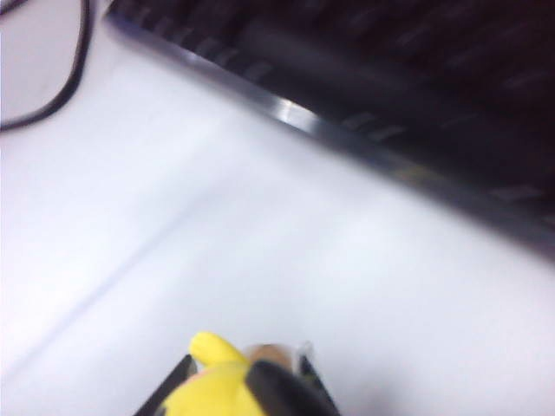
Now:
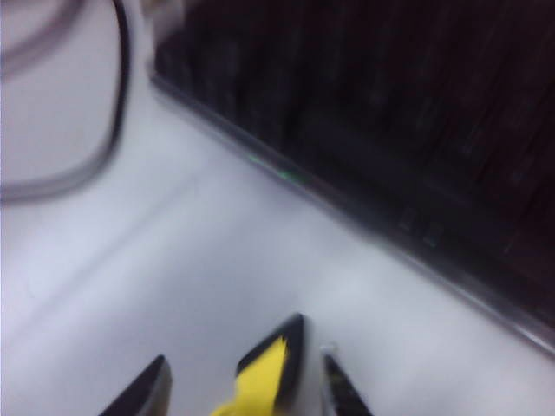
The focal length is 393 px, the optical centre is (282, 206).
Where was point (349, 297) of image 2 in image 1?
[299, 218]
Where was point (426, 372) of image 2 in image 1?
[376, 284]
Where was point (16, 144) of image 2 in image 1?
out of view
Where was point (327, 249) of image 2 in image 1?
[278, 174]
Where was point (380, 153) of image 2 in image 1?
[314, 62]
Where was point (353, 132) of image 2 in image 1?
[288, 44]
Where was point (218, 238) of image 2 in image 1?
[171, 170]
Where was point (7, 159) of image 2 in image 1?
out of view
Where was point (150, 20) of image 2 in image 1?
out of view
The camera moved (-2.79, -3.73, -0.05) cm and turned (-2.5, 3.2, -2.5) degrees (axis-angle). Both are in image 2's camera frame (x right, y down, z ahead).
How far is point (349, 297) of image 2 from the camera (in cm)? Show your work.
In image 1: (299, 218)
Lens distortion: small
Without the rotation = (299, 218) rotated by (2.5, -3.2, 2.5) degrees = (277, 201)
Disparity in y = 201 - 297 = -96 px
Pixels from centre = 201 - 206 = -5 px
Depth = (focal length * move down - pixels from centre * move ahead) / disparity = (393 * (-3.73) - (-5) * (-0.05)) / (-96) = (-1465.89 - 0.25) / (-96) = -1466.14 / (-96) = 15.3 cm
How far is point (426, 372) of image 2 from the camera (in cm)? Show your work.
In image 1: (376, 284)
Lens distortion: small
Without the rotation = (376, 284) rotated by (2.5, -3.2, 2.5) degrees = (349, 269)
Disparity in y = 269 - 372 = -103 px
Pixels from centre = 269 - 206 = 63 px
Depth = (focal length * move down - pixels from centre * move ahead) / disparity = (393 * (-3.73) - 63 * (-0.05)) / (-103) = (-1465.89 - (-3.15)) / (-103) = -1462.74 / (-103) = 14.2 cm
